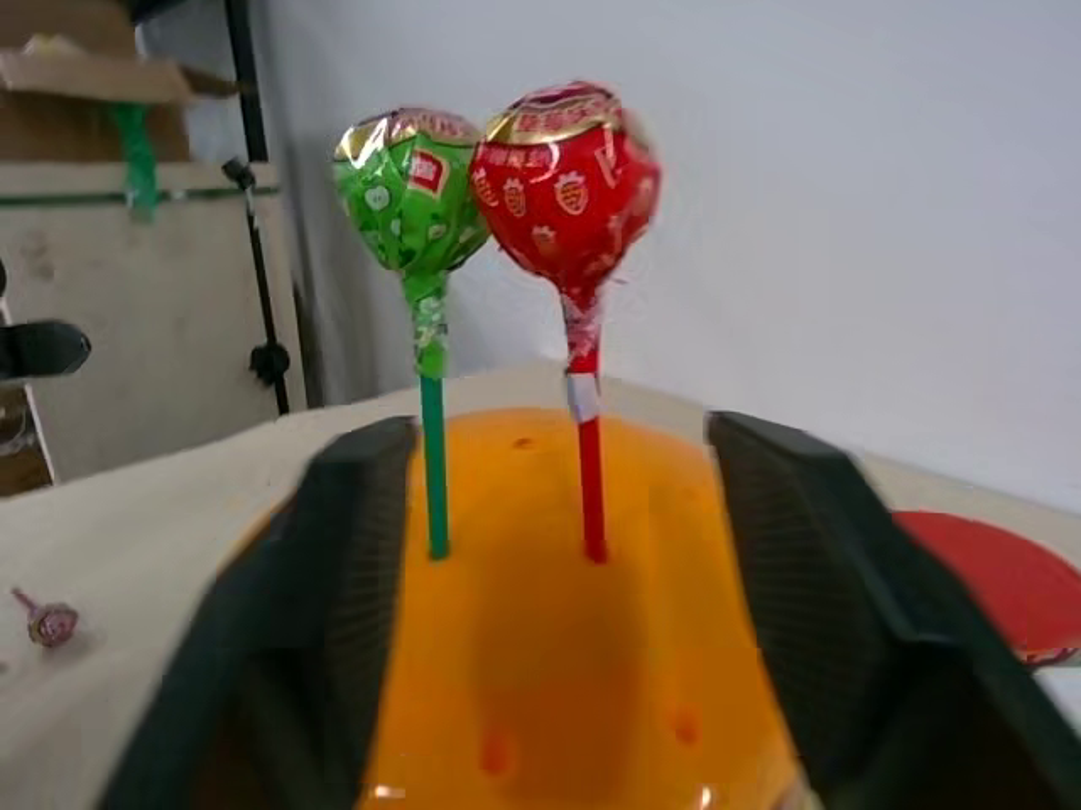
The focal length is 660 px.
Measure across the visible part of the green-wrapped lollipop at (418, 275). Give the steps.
Actual span ≈ 8.5 cm
Endpoints: (402, 108), (447, 555)
Span in the image = √((447 − 402)² + (555 − 108)²) = 449 px
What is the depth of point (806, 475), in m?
0.074
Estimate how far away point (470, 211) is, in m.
0.109
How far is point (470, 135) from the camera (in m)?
0.109
